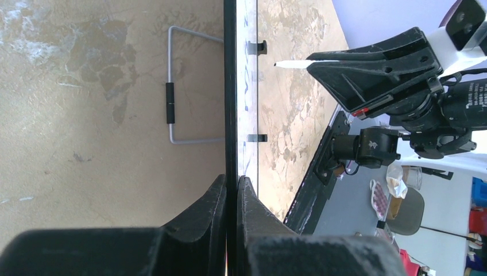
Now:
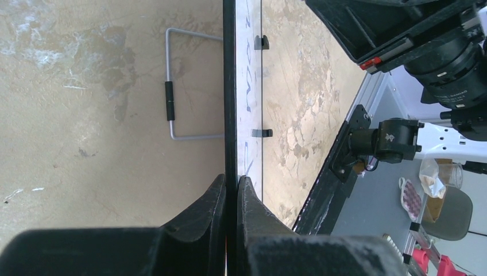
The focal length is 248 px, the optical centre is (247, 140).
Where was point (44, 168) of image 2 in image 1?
[34, 175]
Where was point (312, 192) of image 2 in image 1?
[297, 195]
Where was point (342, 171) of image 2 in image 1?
[325, 175]
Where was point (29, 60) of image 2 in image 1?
[19, 53]
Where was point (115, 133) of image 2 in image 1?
[113, 136]
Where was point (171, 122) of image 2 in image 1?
[171, 125]
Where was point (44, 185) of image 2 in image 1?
[33, 194]
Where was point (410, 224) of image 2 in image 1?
[377, 222]
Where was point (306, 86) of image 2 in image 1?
[296, 91]
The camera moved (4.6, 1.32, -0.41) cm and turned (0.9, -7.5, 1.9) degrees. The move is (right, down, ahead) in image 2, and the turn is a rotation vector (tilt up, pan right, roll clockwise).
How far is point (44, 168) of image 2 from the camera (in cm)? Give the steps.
In image 1: (34, 175)
Lens distortion: small
Corrected for the turn = (34, 175) rotated by (-0.9, 7.5, -1.9) degrees = (86, 181)
Shift in x = 86 - 44 = 42 px
Pixels from centre = 86 - 247 = -161 px
Depth = (focal length * move right - pixels from centre * move ahead) / shift = (248 * 4.6 - (-161) * (-0.41)) / 42 = (1140.8 - 66.01) / 42 = 1074.79 / 42 = 25.6 cm
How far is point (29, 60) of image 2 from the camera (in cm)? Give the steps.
In image 1: (19, 53)
Lens distortion: small
Corrected for the turn = (19, 53) rotated by (-0.9, 7.5, -1.9) degrees = (71, 72)
Shift in x = 71 - 29 = 42 px
Pixels from centre = 71 - 247 = -176 px
Depth = (focal length * move right - pixels from centre * move ahead) / shift = (248 * 4.6 - (-176) * (-0.41)) / 42 = (1140.8 - 72.16) / 42 = 1068.64 / 42 = 25.4 cm
